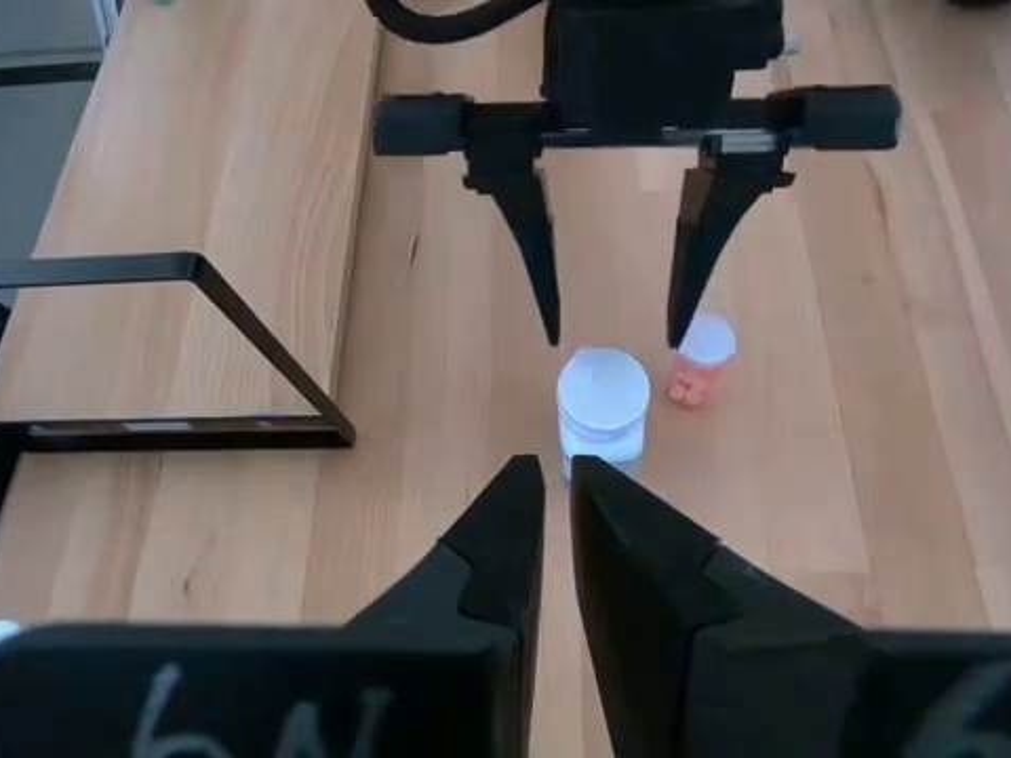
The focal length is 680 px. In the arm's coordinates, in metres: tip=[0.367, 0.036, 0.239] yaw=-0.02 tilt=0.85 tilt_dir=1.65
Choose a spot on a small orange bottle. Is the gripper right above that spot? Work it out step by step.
Small orange bottle: at (702, 361)
Spot straight below the gripper: (574, 653)
Gap right in the picture ≈ 0.066 m
Gap up in the picture ≈ 0.119 m
Picture right, in the arm's axes = (cos(yaw), sin(yaw)) = (cos(-0.02), sin(-0.02)) = (1.000, -0.020)
Picture up, in the arm's axes = (-sin(yaw), cos(yaw)) = (0.020, 1.000)
Move = gap right × picture right + gap up × picture up = 0.066 × (1.000, -0.020) + 0.119 × (0.020, 1.000) = (0.068, 0.118) m
Goal = tip + move = (0.367, 0.036) + (0.068, 0.118) = (0.435, 0.154) m
Length of the move = √(0.068² + 0.118²) = 0.136 m
Lined up (within 0.02 m)? 0.136 ≥ 0.02, so no
